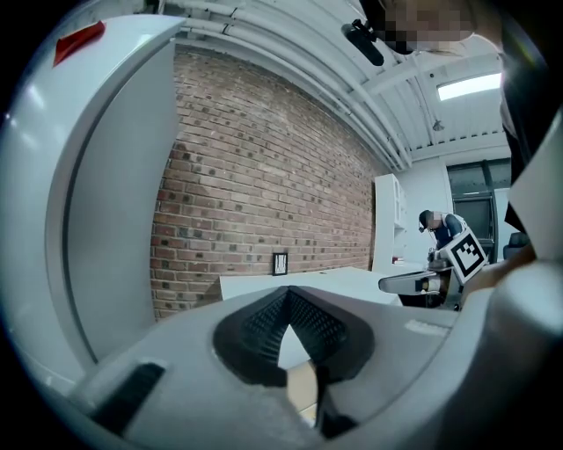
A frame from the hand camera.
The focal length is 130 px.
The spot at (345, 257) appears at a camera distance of 1.3 m.
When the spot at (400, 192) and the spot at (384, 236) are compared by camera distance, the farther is the spot at (400, 192).
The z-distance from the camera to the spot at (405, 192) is 2.1 m.
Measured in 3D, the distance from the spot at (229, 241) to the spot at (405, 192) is 3.2 m.
